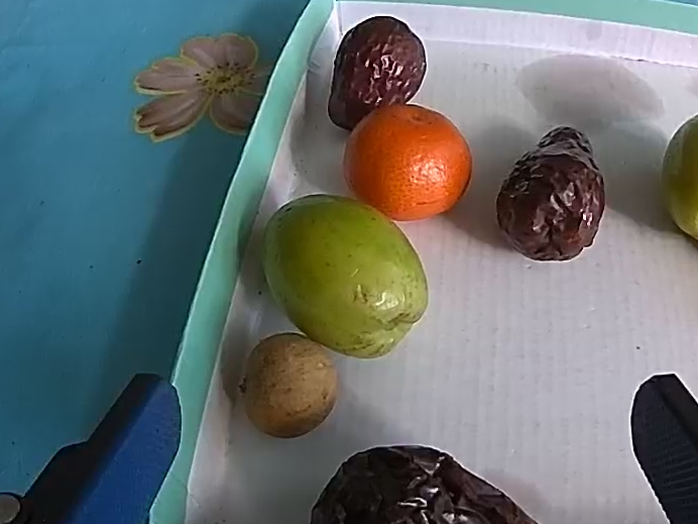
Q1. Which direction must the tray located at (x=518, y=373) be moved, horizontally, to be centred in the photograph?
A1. Left.

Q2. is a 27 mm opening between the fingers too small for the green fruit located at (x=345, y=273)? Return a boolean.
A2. True

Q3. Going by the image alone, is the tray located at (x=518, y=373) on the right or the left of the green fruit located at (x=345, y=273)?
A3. Right.

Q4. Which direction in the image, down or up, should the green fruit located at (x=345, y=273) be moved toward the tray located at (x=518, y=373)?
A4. Down.

